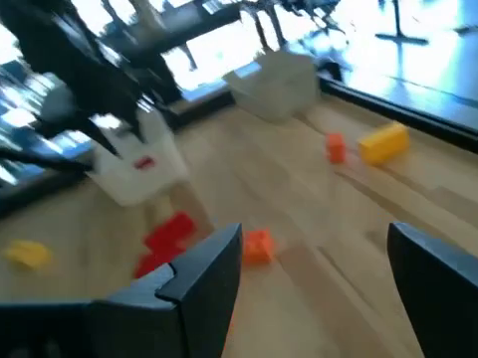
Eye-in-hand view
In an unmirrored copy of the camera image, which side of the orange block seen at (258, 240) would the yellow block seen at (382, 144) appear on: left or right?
right

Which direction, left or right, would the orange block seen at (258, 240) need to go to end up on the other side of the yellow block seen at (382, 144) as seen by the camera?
right

